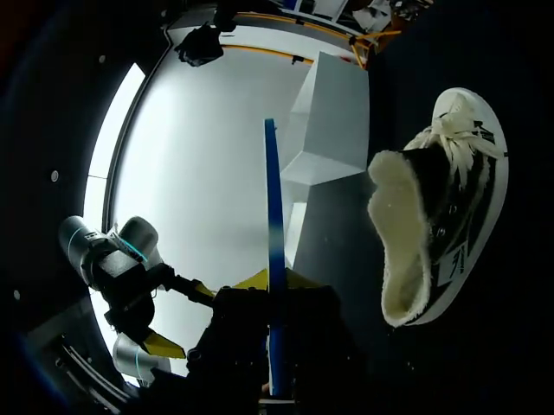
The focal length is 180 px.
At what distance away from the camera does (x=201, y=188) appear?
1.512 metres

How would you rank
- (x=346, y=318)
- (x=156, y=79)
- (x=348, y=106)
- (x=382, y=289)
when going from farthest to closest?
1. (x=156, y=79)
2. (x=348, y=106)
3. (x=346, y=318)
4. (x=382, y=289)

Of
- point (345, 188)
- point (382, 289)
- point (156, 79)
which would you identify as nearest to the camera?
point (382, 289)

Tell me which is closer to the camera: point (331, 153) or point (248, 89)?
point (331, 153)

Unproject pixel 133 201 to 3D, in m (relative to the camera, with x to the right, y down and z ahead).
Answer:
(-1.477, -0.044, 1.442)

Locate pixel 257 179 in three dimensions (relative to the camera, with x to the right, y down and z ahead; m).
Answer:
(-0.179, -0.223, 1.555)

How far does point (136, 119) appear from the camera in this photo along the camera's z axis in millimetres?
1414

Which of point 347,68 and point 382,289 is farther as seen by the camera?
point 347,68

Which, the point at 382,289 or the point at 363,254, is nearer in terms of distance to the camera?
the point at 382,289

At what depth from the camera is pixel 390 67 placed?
0.247 meters

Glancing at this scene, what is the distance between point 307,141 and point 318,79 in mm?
158

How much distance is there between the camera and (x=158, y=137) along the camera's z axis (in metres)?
1.450

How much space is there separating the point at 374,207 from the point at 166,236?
1785mm

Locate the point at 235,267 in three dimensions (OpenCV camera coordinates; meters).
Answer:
(-0.383, 0.562, 1.555)

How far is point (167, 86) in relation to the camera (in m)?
1.430

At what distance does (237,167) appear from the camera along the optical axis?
5.037ft

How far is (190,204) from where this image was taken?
4.938 feet

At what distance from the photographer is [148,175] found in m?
1.453

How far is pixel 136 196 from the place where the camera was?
56.87 inches

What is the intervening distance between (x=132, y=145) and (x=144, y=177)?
438 millimetres

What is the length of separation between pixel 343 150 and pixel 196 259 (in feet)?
5.239

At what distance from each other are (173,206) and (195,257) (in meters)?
0.511

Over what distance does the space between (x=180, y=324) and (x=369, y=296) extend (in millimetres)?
2093
